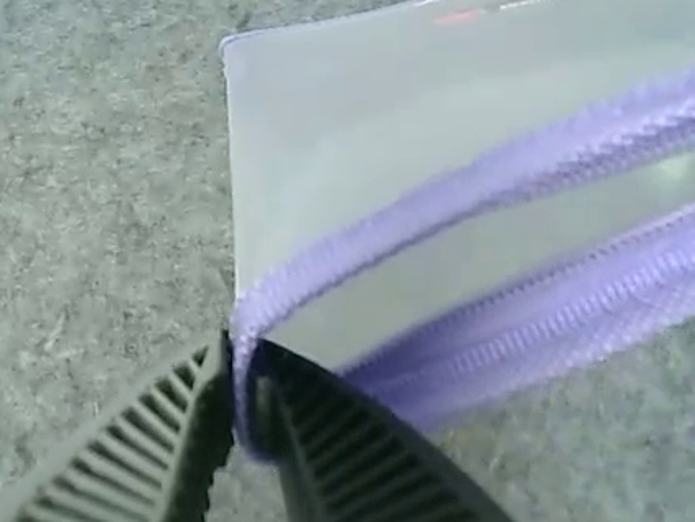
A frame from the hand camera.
How far away from the viewer does pixel [196, 104] sit (centimetres)? Leave out the unit.
29.5
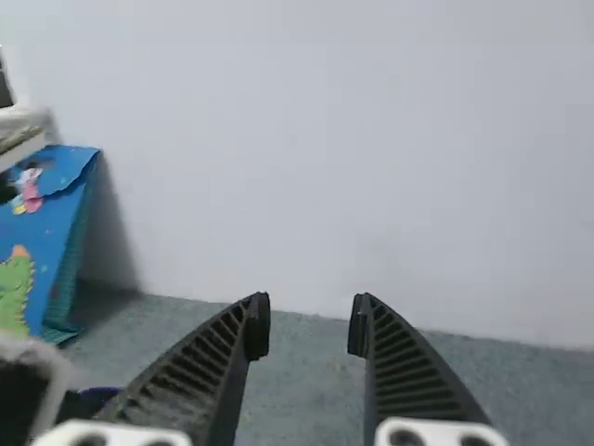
How far away from the viewer does pixel [273, 388] sit (centimetres)? Leave out the unit.
39.4
